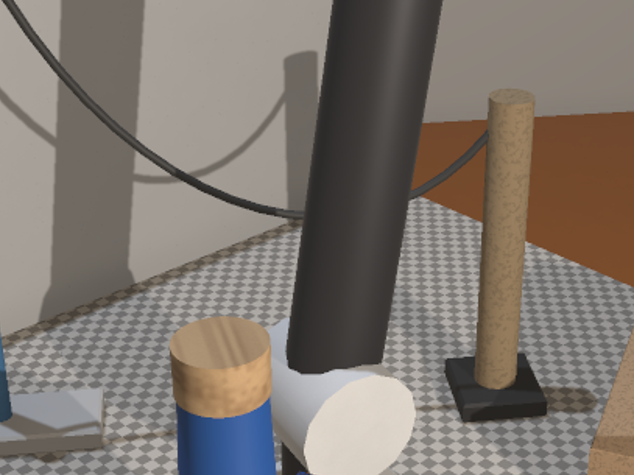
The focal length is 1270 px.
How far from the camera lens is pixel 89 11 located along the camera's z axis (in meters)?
0.92

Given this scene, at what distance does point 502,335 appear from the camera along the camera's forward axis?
848mm

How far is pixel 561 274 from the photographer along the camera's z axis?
1.04 m

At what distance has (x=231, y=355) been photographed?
0.38 metres

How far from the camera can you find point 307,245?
0.66m

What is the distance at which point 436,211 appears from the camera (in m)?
1.15

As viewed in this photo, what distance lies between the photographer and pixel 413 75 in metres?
0.62

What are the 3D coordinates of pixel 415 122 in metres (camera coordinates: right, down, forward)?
(0.049, -0.057, 0.633)

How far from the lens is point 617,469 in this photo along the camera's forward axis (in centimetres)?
73.0

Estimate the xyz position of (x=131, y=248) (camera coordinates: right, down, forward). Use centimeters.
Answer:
(-14.7, 0.9, 102.4)

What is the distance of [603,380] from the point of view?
2.956 feet

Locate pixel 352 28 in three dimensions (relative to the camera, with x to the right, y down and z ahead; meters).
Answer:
(0.017, -0.100, 0.610)
